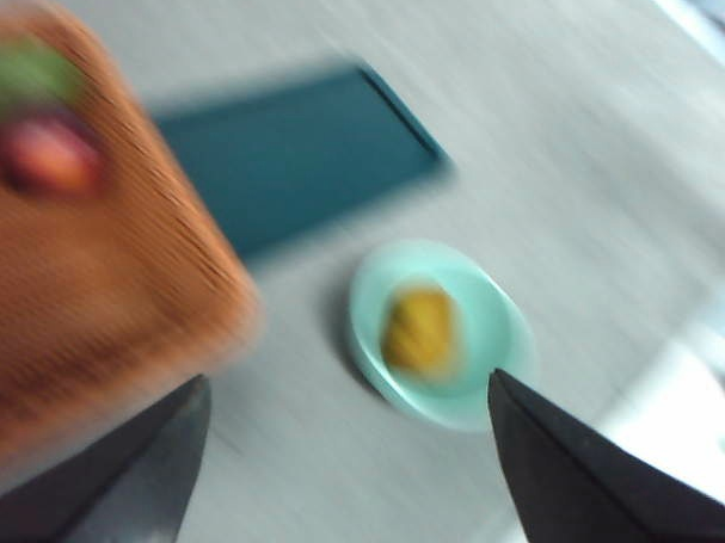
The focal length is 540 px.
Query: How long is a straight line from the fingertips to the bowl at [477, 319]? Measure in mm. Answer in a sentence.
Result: The bowl at [477, 319] is located 296 millimeters from the end effector's fingertips.
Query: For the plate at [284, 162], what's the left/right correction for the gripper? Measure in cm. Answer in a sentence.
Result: The side offset from the fingertips to the plate at [284, 162] works out to 6 centimeters left.
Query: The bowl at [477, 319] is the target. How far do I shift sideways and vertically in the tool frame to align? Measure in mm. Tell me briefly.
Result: Move 92 millimeters right and 114 millimeters down.
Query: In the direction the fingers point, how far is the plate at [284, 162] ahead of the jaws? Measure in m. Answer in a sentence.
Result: Projected onto the approach axis, the distance from the fingertips to the plate at [284, 162] comes to 0.35 meters.
